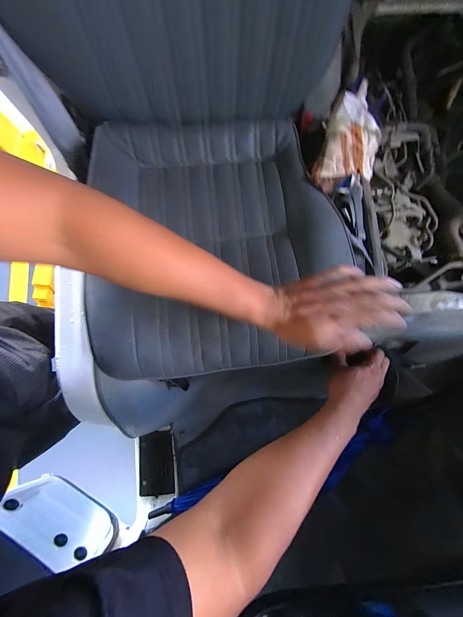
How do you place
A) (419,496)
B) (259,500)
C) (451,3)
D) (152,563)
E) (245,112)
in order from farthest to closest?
(419,496) > (451,3) > (245,112) > (259,500) > (152,563)

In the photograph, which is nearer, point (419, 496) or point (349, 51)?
point (349, 51)

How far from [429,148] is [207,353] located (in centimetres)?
75.2

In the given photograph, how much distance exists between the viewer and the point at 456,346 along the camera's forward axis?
0.459m

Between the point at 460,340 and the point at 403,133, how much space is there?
19.68 inches

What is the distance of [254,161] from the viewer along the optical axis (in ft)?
1.310

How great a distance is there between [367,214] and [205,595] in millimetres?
584

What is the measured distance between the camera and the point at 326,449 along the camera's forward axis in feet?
0.904

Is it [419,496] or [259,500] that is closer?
[259,500]

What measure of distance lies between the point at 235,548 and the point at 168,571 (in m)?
0.064

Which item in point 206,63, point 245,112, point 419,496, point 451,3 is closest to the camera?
point 206,63

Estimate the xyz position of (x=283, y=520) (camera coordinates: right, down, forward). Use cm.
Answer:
(5.6, 23.0, 22.0)

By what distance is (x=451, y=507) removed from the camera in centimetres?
51.4

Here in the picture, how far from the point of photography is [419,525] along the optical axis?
0.519m

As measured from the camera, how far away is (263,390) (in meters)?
0.636

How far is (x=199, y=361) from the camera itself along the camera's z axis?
1.169ft

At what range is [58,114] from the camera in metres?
0.345

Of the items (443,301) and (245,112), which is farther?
(443,301)

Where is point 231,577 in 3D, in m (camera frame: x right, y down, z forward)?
(0.000, 0.242, 0.183)

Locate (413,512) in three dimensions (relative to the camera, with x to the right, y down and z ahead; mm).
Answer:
(488, 546, 544)

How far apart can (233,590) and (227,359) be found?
242mm

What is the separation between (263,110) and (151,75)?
0.622 feet

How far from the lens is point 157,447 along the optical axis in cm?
68.6
